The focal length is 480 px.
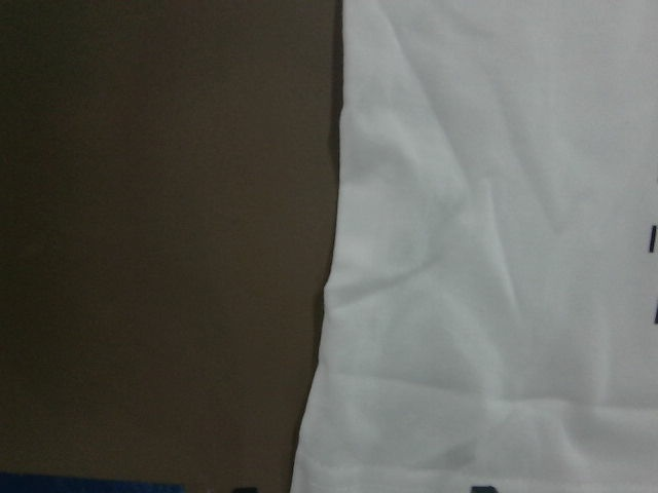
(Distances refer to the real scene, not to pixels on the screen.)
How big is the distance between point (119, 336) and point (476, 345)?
115mm

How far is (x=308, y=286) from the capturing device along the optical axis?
0.507 ft

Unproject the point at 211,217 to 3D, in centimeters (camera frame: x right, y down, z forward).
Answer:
(-3.8, -1.0, 15.3)

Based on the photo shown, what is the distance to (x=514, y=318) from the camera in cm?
15.6

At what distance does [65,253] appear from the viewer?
15.1 cm

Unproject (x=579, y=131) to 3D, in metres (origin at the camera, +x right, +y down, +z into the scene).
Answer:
(0.081, -0.038, 0.155)

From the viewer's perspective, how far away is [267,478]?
15.6 centimetres

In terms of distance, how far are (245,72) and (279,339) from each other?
0.086 metres

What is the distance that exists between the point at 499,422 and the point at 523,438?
10 millimetres

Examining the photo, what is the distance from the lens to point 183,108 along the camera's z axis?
0.151 m

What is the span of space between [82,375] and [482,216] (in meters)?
0.138

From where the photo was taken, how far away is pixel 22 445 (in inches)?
6.01

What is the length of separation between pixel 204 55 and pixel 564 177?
0.122m

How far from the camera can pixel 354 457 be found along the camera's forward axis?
15.6 centimetres

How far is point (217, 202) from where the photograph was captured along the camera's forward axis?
15.3 cm

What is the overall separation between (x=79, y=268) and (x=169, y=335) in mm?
35

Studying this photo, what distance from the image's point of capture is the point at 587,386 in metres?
0.158

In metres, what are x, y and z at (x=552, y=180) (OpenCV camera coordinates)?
(0.072, -0.022, 0.155)
